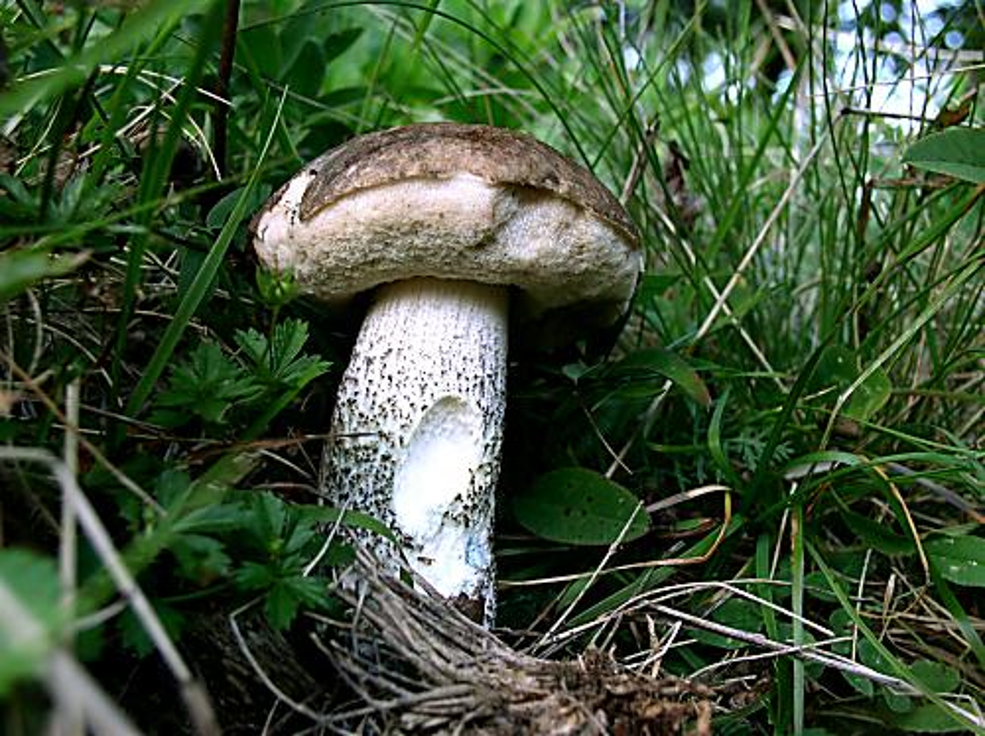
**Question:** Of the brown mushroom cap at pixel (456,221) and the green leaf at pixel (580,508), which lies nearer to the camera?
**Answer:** The brown mushroom cap, I think.

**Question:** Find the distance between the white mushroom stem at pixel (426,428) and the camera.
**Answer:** Maybe 34.2 cm.

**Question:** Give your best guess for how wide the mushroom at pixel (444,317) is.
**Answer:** About 8.8 cm.

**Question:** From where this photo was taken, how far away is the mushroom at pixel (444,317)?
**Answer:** Close to 34.4 cm.

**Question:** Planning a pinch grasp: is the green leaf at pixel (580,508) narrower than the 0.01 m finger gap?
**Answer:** no

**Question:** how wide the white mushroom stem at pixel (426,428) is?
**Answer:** My estimate is 4.3 cm.

